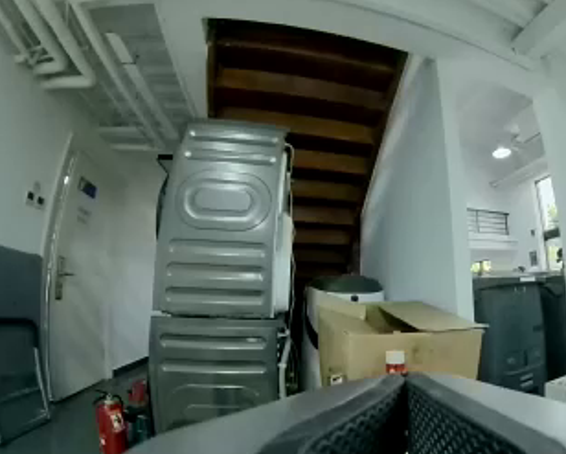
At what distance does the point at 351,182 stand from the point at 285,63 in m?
1.085

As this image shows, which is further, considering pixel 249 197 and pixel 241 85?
pixel 241 85

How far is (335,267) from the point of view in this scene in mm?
2820

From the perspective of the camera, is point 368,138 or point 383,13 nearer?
point 383,13

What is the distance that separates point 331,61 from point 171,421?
6.556ft

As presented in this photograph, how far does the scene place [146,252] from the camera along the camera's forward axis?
317.1cm

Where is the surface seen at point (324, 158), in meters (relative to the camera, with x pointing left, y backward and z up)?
(-0.299, -2.136, 0.528)

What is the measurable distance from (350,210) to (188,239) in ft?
5.479

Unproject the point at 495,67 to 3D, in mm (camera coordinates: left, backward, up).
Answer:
(-1210, -1246, 1057)

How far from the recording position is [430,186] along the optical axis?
1.357 m

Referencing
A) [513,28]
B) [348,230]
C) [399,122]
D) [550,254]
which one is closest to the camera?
[513,28]

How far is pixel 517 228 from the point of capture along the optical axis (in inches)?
191.29

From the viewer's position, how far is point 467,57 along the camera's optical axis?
4.154ft

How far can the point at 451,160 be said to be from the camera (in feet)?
3.926

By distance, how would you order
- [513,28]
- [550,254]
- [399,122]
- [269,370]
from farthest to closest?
[550,254] > [399,122] > [513,28] > [269,370]

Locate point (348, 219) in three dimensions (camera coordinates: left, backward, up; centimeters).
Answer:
(-57.6, -248.1, 7.0)

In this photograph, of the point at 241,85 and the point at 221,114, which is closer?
the point at 241,85

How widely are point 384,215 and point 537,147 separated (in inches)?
233.12

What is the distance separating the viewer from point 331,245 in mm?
2703

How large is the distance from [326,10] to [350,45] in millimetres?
413

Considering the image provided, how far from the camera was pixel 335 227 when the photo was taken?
2.620 meters

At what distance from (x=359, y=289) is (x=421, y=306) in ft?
1.773

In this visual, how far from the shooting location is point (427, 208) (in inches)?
54.33
